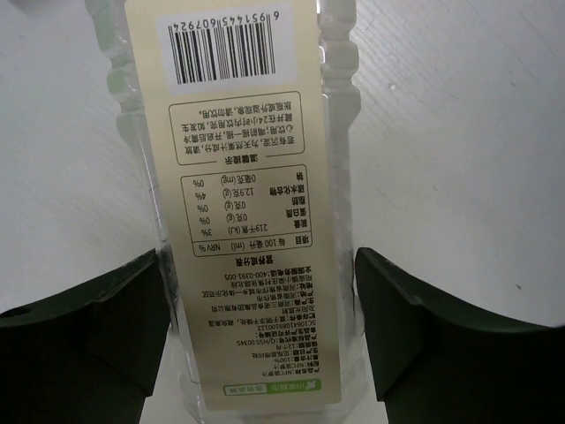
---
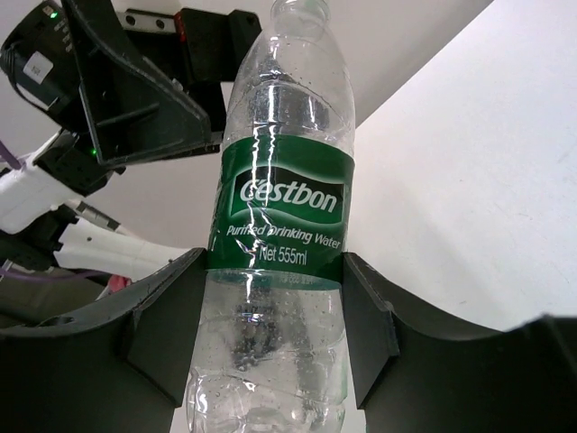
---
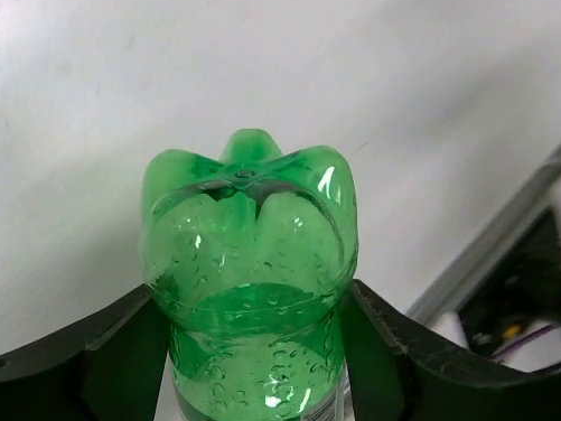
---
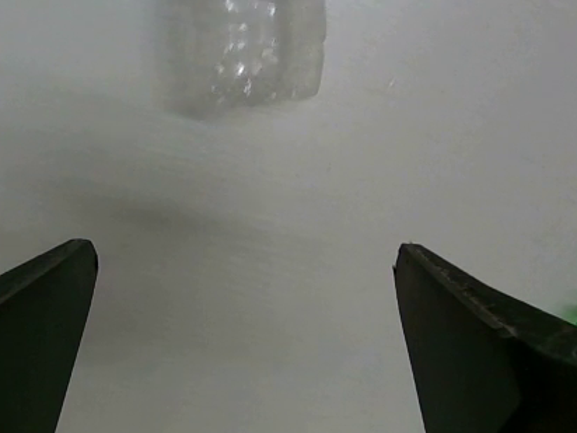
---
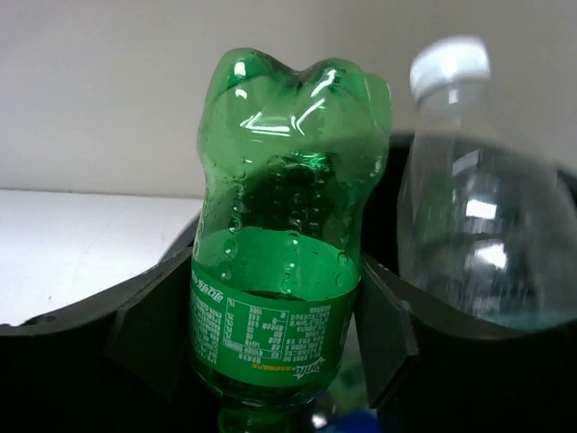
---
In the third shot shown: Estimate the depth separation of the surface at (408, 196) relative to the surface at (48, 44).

162 mm

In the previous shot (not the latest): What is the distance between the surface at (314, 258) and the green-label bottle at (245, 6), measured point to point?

135 mm

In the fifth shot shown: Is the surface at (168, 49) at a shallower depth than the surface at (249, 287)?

no

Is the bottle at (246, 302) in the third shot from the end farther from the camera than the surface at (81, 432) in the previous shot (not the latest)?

no

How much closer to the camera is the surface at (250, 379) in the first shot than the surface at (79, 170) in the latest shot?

369 mm

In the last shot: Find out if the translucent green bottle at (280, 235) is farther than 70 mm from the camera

yes

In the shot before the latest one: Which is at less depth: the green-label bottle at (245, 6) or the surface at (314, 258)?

the green-label bottle at (245, 6)

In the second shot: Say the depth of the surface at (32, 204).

398 mm

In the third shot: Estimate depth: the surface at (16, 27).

218 mm

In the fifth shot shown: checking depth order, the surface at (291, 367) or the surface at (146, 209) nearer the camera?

the surface at (291, 367)

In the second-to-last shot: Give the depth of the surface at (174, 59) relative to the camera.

254 mm

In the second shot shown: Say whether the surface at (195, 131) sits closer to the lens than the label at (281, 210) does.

no

